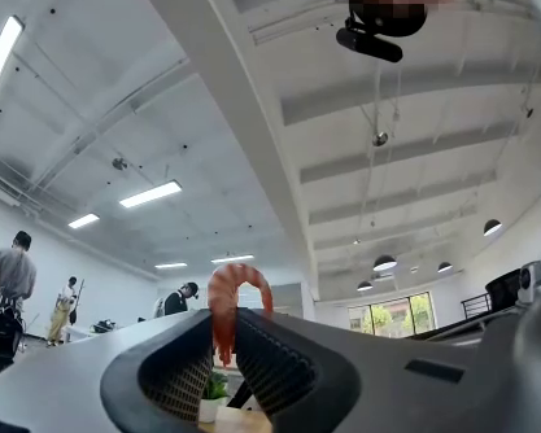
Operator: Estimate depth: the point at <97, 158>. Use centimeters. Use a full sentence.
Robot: From where the picture was taken, the point at <97, 158> is about 256.3 centimeters away.
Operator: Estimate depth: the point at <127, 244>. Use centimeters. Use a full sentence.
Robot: From where the picture was taken, the point at <127, 244> is about 494.4 centimeters away.
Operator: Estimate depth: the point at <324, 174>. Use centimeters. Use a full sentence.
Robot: From where the picture was taken, the point at <324, 174> is about 376.9 centimeters away.
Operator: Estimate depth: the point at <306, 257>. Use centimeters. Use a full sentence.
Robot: From where the picture was taken, the point at <306, 257> is about 316.6 centimeters away.
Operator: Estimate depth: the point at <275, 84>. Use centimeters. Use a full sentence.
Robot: From where the picture was taken, the point at <275, 84> is about 227.5 centimeters away.
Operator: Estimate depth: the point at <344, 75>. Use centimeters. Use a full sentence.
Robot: From where the picture was taken, the point at <344, 75> is about 224.6 centimeters away.
